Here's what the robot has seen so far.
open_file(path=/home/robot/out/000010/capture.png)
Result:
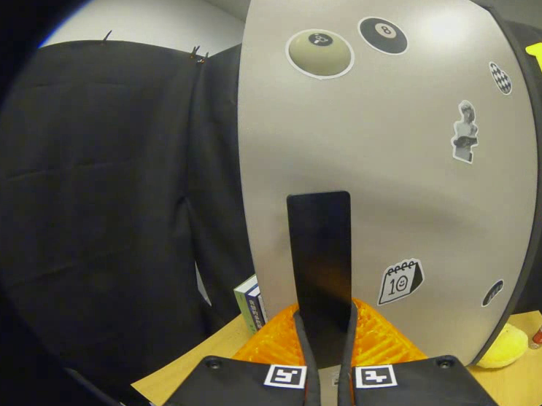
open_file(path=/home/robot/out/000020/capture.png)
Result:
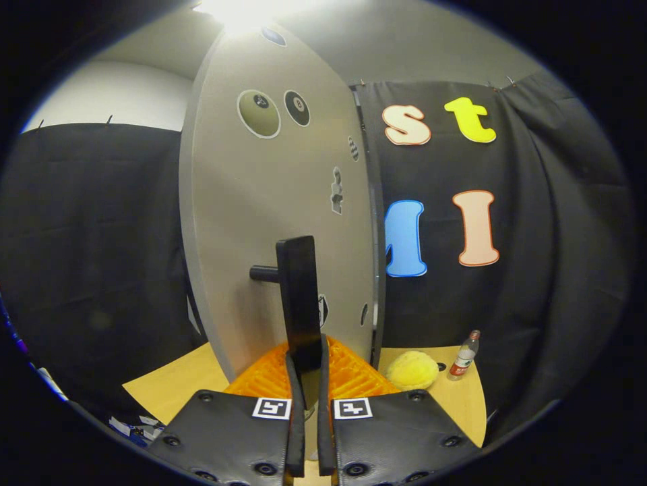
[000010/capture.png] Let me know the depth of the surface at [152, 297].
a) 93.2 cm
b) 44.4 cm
a)
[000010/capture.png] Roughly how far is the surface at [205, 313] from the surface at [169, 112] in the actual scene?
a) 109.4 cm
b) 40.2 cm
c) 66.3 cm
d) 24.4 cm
a)
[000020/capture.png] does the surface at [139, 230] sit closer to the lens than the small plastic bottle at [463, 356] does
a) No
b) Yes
a)
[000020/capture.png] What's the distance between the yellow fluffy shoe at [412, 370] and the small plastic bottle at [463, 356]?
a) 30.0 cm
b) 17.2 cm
b)
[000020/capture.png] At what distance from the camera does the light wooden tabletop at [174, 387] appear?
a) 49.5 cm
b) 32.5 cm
a)
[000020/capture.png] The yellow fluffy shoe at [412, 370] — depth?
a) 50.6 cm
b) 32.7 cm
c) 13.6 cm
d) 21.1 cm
a)
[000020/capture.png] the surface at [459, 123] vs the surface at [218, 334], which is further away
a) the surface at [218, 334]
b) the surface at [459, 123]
b)
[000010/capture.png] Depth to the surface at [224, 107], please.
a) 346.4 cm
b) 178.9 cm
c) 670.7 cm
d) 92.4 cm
d)
